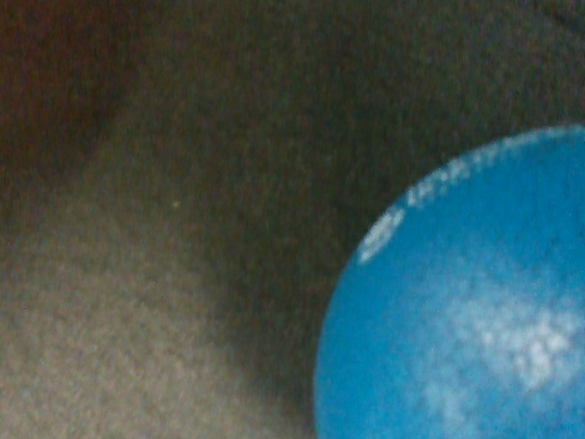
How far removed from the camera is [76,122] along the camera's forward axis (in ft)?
0.400

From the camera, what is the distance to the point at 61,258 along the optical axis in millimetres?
121

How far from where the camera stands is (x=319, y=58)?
0.121 meters

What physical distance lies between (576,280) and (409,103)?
63 millimetres

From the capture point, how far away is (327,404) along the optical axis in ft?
0.257

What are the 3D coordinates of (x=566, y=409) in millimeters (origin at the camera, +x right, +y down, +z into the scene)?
(22, 15, 58)

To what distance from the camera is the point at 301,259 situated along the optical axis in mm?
120

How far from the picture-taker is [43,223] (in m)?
0.121

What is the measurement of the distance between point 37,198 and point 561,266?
0.290 ft

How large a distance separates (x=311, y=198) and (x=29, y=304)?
0.163 ft

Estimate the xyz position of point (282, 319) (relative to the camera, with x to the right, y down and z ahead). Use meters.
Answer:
(-0.002, 0.016, 0.119)

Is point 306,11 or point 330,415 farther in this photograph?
point 306,11

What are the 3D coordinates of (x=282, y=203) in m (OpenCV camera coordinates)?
(-0.002, -0.003, 0.120)

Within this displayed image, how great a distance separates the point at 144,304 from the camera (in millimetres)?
120

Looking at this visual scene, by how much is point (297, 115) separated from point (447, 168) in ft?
0.144

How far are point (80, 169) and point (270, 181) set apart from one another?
1.24 inches

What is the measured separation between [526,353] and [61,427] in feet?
0.281

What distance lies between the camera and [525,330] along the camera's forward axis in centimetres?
6.1

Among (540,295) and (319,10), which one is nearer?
(540,295)

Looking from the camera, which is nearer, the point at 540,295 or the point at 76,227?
the point at 540,295

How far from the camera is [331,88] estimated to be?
0.120m
